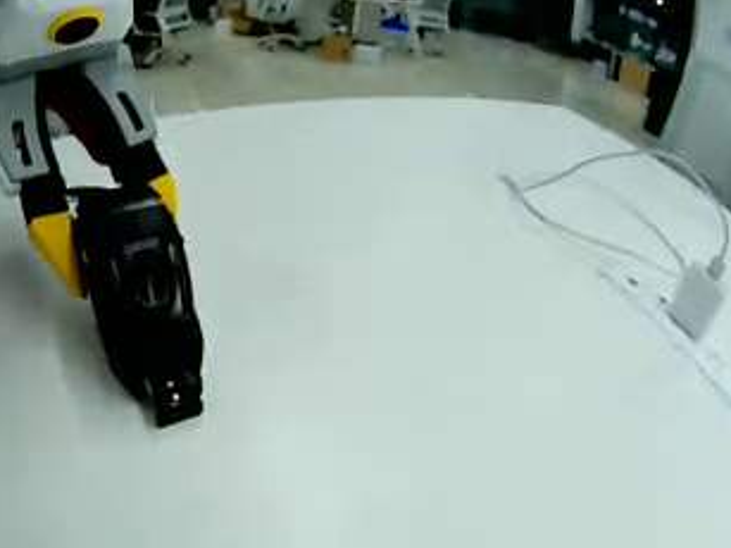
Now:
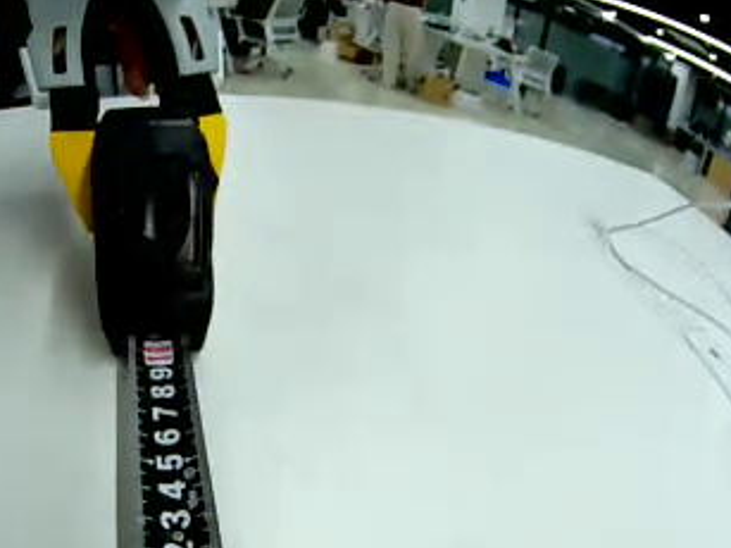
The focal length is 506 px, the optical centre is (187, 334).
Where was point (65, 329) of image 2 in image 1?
[81, 384]
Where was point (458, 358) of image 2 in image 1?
[402, 337]
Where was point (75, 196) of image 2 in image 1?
[61, 269]
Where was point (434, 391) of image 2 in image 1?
[388, 371]
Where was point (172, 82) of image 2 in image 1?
[123, 155]
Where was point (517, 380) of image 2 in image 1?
[455, 344]
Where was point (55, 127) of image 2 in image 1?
[29, 211]
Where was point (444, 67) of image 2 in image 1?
[339, 25]
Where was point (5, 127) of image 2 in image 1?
out of view
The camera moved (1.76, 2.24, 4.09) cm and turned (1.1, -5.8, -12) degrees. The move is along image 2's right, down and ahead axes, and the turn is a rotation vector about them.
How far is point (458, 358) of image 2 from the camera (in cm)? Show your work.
In image 1: (402, 337)
Lens distortion: too large to triangulate
Estimated depth: about 20.3 cm
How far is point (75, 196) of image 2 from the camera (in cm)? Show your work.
In image 1: (61, 269)
Lens distortion: small
Without the rotation = (61, 269) rotated by (-1.1, 5.8, 12) degrees = (129, 261)
Shift in y = 261 - 196 = 65 px
Pixels from centre = 261 - 334 = -73 px
Depth = (focal length * move down - pixels from centre * move ahead) / shift = (506 * 2.24 - (-73) * 4.09) / 65 = (1133.44 - (-298.57)) / 65 = 1432.01 / 65 = 22.0 cm
